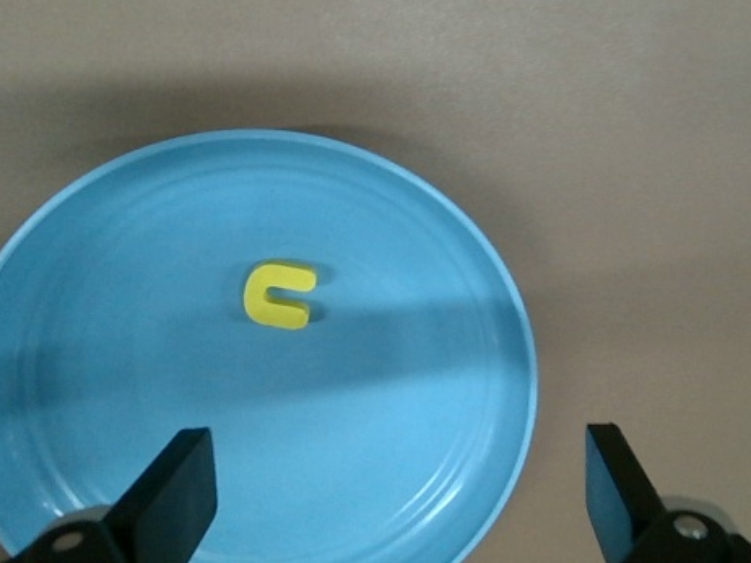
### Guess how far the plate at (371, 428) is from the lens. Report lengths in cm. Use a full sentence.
The picture puts the plate at a depth of 24.6 centimeters.

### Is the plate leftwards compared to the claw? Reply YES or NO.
YES.

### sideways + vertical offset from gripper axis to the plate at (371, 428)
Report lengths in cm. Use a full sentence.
In the gripper's own frame, pointing the fingers straight at the plate at (371, 428) calls for a shift of 1.6 centimeters left and 3.7 centimeters down.

